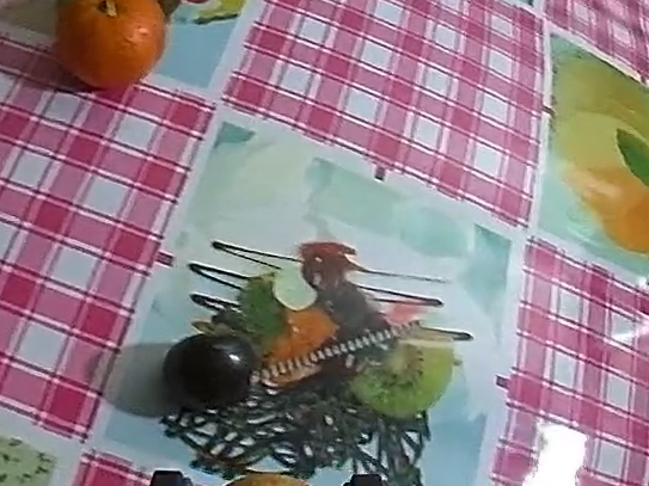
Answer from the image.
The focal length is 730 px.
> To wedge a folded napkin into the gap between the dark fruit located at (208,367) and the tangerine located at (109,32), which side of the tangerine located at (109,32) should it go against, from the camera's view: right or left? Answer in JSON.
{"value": "right"}
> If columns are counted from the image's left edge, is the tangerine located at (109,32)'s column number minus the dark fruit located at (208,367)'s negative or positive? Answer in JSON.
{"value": "negative"}
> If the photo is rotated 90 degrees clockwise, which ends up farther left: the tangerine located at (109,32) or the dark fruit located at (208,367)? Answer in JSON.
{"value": "the dark fruit"}
